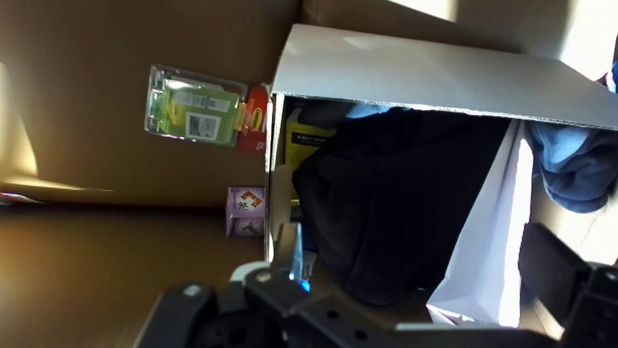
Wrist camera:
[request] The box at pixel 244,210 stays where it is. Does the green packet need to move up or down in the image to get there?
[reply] Down.
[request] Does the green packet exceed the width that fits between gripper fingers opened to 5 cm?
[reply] Yes.
